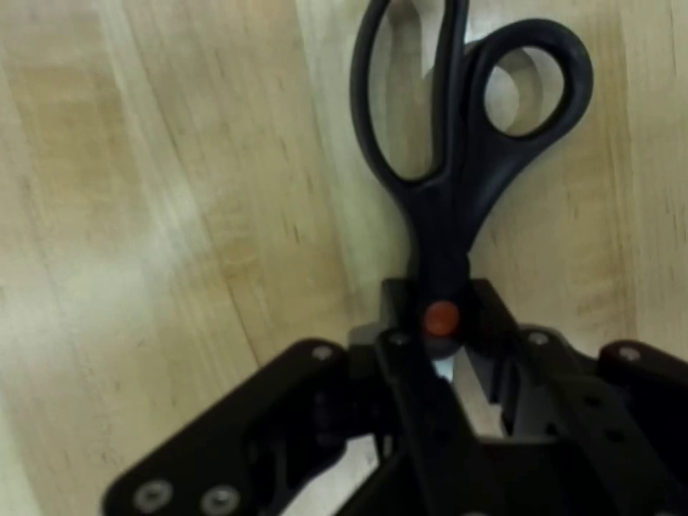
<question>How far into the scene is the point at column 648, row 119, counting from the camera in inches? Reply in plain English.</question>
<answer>7.2 in or so.</answer>
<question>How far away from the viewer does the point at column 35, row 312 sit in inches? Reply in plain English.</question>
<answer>5.9 in or so.</answer>
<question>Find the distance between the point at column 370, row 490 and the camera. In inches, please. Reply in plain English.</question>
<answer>I'd estimate 3.3 in.</answer>
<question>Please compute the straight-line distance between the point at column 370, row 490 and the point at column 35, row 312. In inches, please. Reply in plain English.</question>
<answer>~4.5 in</answer>
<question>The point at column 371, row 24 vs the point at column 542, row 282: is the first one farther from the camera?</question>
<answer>no</answer>
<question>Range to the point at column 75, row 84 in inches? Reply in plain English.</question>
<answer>5.6 in, roughly.</answer>
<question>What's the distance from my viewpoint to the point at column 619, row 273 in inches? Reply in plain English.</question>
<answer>7.5 in.</answer>
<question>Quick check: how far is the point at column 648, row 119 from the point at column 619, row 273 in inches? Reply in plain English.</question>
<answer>Best guess: 2.1 in.</answer>
